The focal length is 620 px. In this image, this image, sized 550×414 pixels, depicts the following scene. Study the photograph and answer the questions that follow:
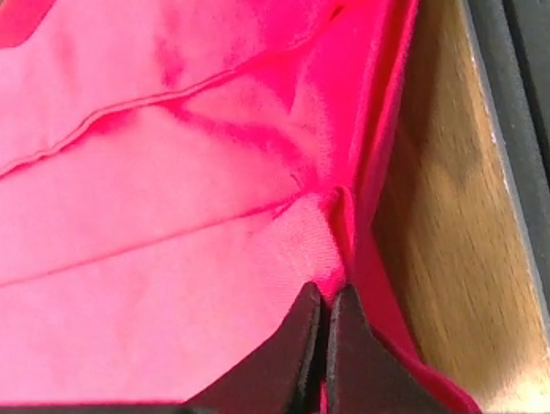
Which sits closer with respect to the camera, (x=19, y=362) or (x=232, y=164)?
(x=232, y=164)

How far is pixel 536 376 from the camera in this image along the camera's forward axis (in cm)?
18.7

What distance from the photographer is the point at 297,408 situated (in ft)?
0.258

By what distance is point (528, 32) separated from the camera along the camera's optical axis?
0.186 m

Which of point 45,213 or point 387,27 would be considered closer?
point 387,27

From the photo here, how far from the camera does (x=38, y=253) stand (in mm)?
298

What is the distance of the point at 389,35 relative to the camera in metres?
0.197

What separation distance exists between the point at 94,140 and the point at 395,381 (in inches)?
8.68

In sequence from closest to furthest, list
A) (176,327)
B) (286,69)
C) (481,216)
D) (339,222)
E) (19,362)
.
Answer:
(339,222) → (481,216) → (286,69) → (176,327) → (19,362)

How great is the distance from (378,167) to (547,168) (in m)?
0.053

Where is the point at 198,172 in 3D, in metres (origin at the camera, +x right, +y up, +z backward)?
(-0.029, 0.013, -0.248)

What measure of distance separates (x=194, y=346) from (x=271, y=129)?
9.3 cm

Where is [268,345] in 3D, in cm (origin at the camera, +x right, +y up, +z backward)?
(-0.1, -2.3, -10.5)

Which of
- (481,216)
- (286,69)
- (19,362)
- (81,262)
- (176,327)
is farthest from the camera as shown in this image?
(19,362)

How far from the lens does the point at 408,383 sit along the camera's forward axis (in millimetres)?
85

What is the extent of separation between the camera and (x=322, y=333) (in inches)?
4.53

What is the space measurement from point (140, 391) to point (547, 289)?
0.172 m

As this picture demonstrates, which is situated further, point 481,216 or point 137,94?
point 137,94

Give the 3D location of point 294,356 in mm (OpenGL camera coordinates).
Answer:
(3, -24, -98)

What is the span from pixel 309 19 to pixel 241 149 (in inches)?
2.11

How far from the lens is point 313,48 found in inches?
8.58

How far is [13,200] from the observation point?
30.7cm

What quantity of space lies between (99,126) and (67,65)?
32 millimetres
